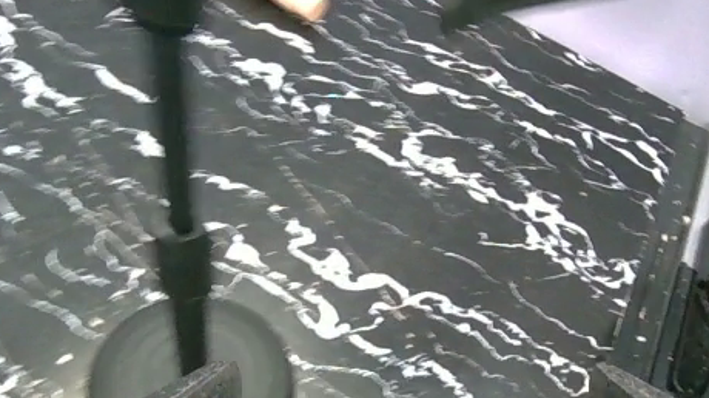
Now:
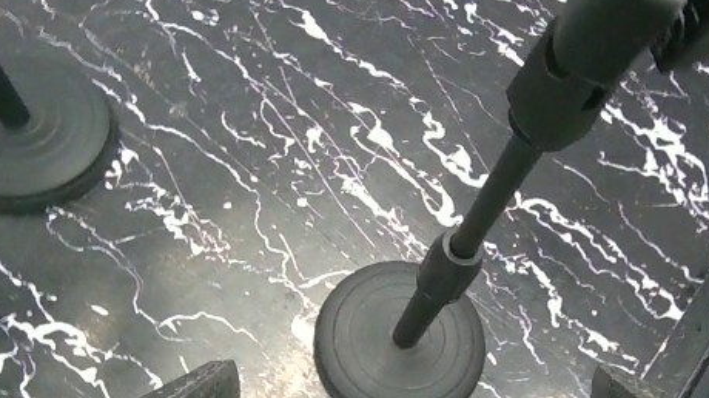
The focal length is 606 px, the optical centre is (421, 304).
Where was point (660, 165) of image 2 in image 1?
[543, 237]
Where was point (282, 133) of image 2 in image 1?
[128, 264]
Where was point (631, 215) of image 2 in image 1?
[525, 292]
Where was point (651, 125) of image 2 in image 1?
[524, 199]
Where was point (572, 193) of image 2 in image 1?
[460, 280]
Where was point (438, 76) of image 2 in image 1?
[299, 180]
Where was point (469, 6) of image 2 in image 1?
[320, 108]
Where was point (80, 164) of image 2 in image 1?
out of view
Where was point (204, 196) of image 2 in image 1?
[35, 352]
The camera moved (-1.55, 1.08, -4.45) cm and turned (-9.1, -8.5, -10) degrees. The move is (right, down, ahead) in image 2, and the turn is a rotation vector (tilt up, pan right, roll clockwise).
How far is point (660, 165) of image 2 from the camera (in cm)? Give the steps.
Same point in image 1: (543, 237)
Lens distortion: small
Corrected for the turn = (543, 237) rotated by (9.1, 8.5, 10) degrees = (664, 164)
Disparity in x = 664 − 660 = 4 px, too small to triangulate
Depth ≈ 49.3 cm
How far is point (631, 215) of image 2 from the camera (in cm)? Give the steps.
Same point in image 1: (525, 292)
Lens distortion: small
Corrected for the turn = (525, 292) rotated by (9.1, 8.5, 10) degrees = (632, 220)
Disparity in y = 220 − 215 = 5 px, too small to triangulate
Depth ≈ 46.8 cm
